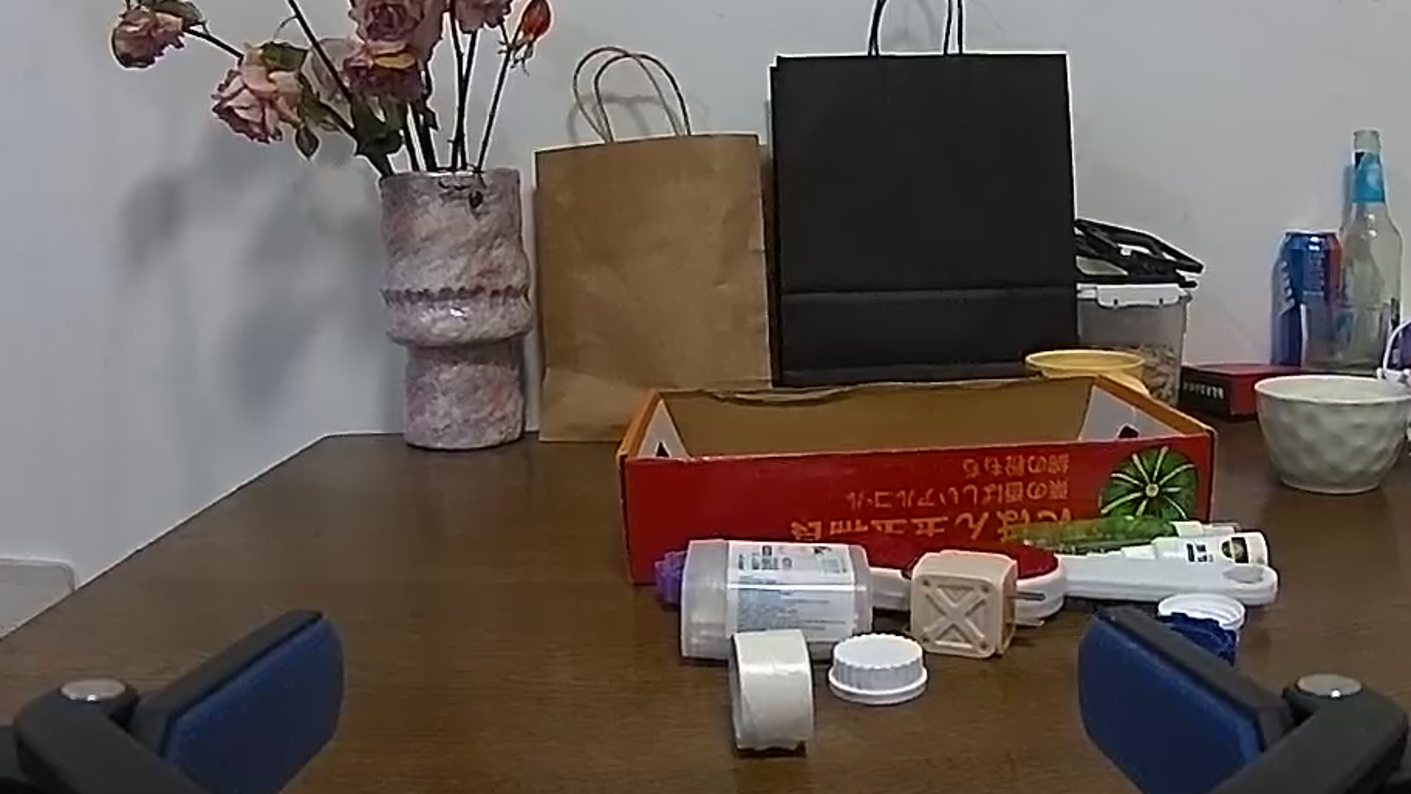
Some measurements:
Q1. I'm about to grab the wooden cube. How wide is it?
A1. 0.048 m

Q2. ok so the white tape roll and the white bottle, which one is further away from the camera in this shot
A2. the white bottle

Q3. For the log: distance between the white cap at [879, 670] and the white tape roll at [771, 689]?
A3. 0.073 m

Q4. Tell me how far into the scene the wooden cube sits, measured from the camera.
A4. 0.496 m

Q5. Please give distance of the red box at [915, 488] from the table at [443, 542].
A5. 0.304 m

